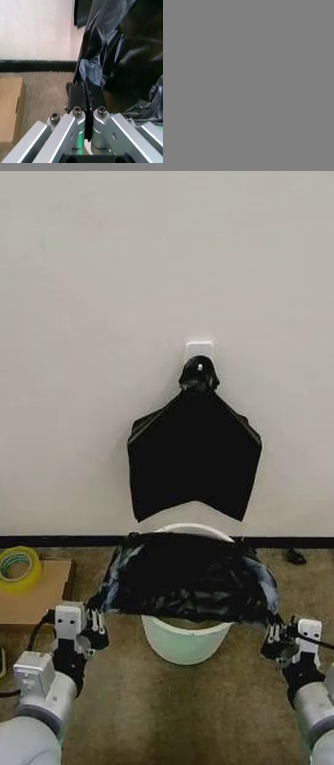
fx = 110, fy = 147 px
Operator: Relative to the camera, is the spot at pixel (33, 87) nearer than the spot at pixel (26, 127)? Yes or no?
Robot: No.
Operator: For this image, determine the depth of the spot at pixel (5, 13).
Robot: I'd estimate 342 mm.
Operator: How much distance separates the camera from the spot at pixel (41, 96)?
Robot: Approximately 446 mm.
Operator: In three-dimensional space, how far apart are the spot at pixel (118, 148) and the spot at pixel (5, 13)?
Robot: ~435 mm
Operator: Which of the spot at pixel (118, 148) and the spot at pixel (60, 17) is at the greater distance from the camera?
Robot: The spot at pixel (60, 17), it's more distant.
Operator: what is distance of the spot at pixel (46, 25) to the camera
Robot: 394 mm.
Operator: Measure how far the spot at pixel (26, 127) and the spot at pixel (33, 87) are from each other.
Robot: roughly 134 mm
